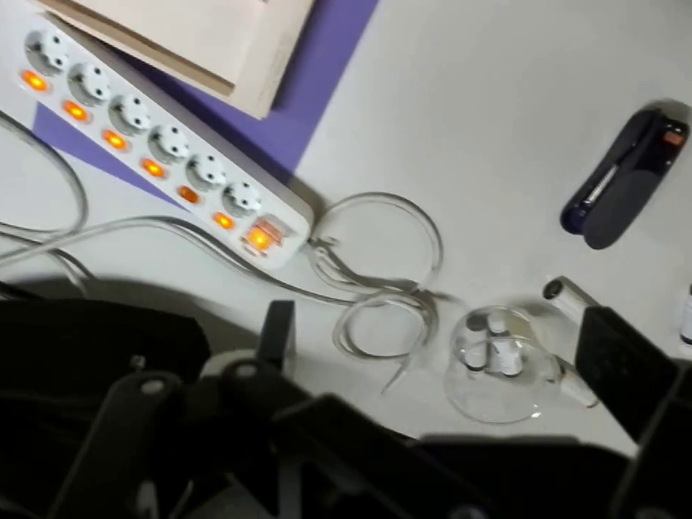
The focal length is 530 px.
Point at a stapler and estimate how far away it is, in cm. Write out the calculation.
Pixel: (627, 176)
Edges: (582, 236), (681, 102)
Span in pixels = √((681 - 582)² + (236 - 102)²) = 167 px
True span ≈ 14.7 cm
Depth = focal length · true span / span in pixels = 530 · 14.7 / 167 = 46.7 cm
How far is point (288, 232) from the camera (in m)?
0.529
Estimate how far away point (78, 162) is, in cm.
55.4
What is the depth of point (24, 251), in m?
0.610
